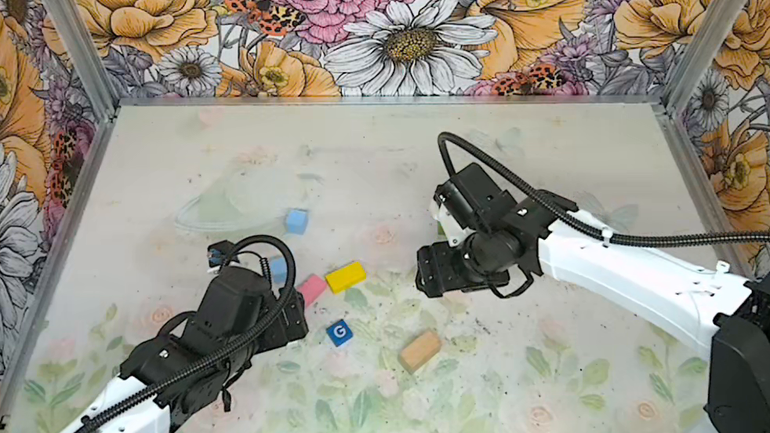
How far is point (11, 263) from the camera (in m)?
0.95
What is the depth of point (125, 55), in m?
1.19
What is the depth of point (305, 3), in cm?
109.8
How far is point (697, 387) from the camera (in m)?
0.87
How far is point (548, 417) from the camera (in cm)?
84.2
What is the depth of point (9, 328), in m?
0.94
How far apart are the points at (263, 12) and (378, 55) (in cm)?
24.0
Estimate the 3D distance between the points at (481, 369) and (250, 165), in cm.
55.1
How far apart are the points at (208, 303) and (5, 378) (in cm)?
53.0
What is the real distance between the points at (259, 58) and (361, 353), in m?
0.61
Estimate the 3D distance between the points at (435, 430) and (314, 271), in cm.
30.1
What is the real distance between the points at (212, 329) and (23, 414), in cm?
44.3
